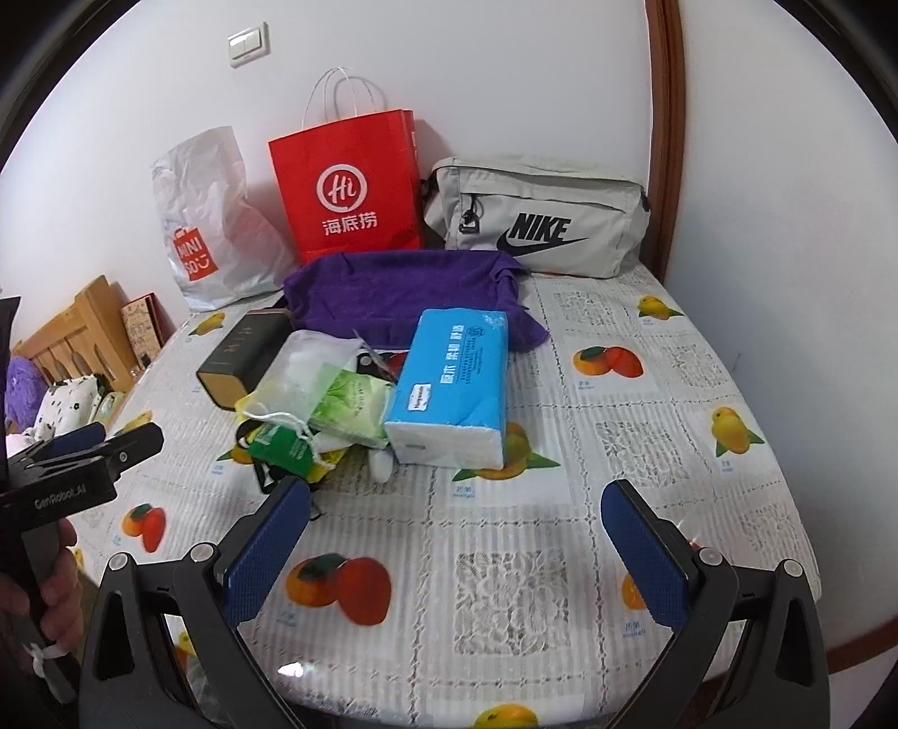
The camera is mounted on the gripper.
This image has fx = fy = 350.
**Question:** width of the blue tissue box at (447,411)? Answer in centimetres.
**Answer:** About 9 centimetres.

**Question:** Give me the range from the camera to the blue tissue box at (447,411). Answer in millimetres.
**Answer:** About 256 millimetres.

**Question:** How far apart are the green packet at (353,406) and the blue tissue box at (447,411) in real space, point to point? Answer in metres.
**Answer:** About 0.08 metres.

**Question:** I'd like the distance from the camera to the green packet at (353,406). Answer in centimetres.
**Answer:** About 27 centimetres.

